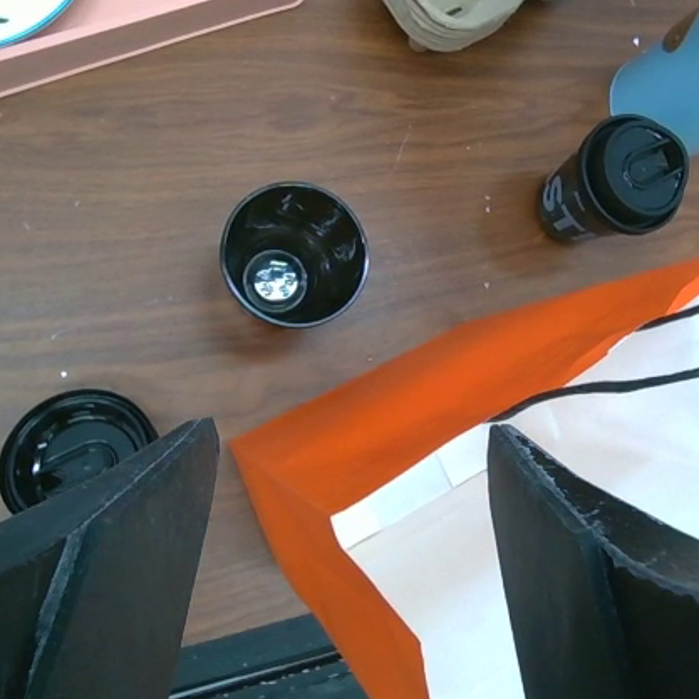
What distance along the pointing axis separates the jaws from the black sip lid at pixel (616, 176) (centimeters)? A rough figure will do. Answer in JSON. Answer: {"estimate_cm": 30}
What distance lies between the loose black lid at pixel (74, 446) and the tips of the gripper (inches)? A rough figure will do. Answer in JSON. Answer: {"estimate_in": 13}
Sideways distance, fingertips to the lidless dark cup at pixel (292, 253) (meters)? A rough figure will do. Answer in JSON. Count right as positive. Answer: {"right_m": -0.06}
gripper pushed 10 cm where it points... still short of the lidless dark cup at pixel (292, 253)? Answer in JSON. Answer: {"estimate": true}
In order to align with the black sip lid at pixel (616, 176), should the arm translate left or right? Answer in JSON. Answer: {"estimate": "right"}
